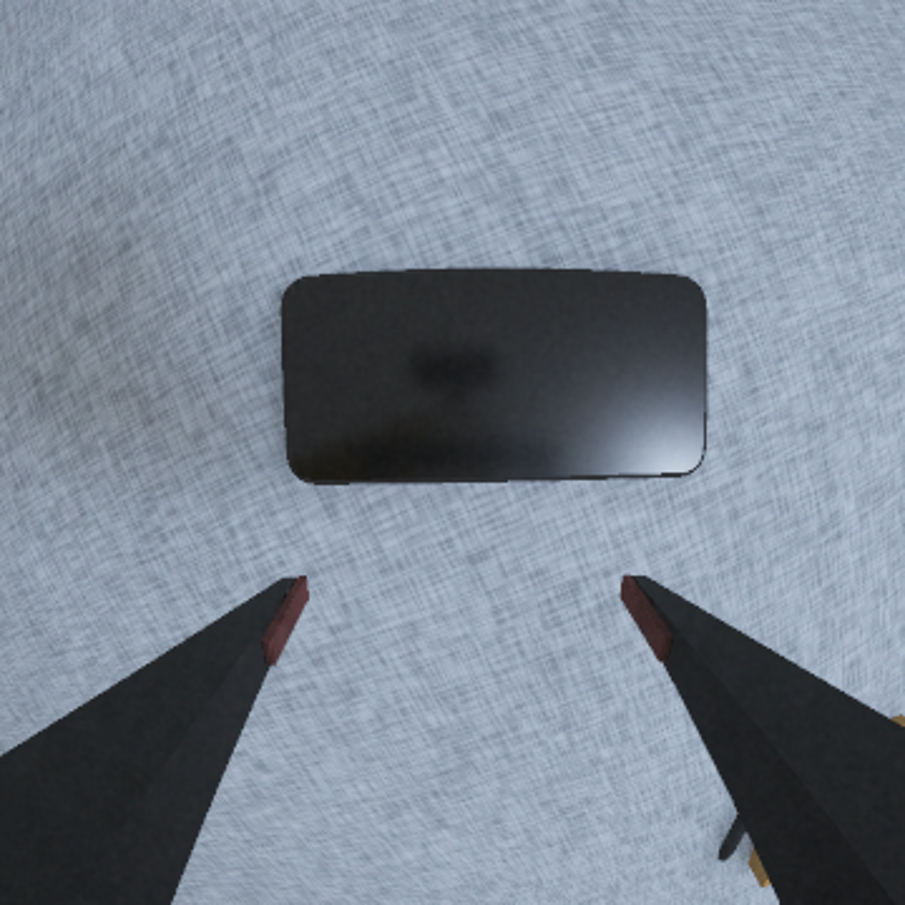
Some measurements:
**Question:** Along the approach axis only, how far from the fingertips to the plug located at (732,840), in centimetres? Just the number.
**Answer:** 5.1

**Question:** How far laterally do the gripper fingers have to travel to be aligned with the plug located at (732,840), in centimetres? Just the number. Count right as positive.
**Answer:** 15.0

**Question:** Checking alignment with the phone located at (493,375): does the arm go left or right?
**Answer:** right

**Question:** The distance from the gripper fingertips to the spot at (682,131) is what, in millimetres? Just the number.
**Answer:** 181

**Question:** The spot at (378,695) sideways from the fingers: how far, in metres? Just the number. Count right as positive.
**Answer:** -0.032

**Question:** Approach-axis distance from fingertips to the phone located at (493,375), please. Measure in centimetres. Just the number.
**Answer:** 6.9

